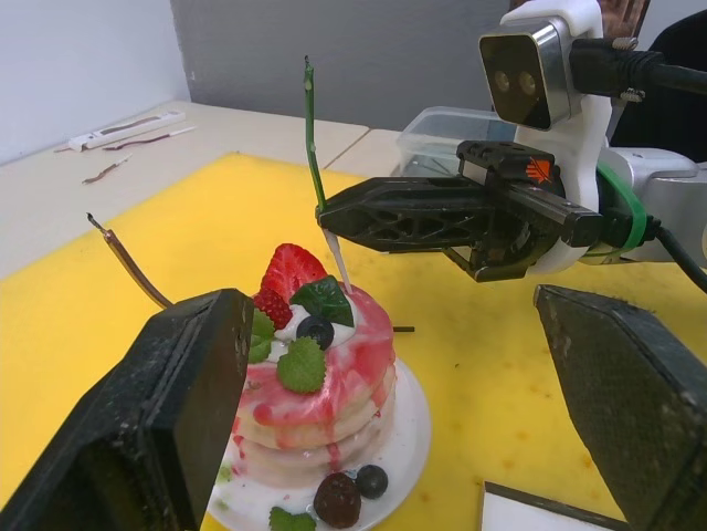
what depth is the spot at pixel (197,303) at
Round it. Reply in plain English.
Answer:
As far as I can tell, the spot at pixel (197,303) is 3 inches from the camera.
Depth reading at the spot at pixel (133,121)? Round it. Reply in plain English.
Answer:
The depth at the spot at pixel (133,121) is 29 inches.
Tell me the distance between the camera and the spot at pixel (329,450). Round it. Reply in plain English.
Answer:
The picture puts the spot at pixel (329,450) at a depth of 7 inches.
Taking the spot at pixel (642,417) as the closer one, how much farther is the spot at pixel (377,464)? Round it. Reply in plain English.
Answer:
Along the optical axis, the spot at pixel (377,464) lies beyond the spot at pixel (642,417) by 5 inches.
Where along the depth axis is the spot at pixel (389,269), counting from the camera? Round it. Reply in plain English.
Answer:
In this image, the depth of the spot at pixel (389,269) is roughly 13 inches.
